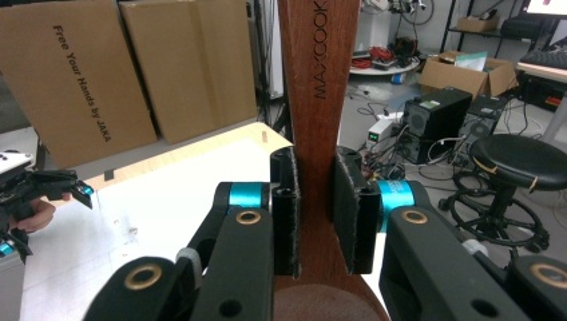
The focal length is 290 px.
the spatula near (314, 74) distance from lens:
83 mm.
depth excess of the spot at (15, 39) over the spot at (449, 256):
1391 mm.
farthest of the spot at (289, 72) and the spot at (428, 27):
The spot at (428, 27).
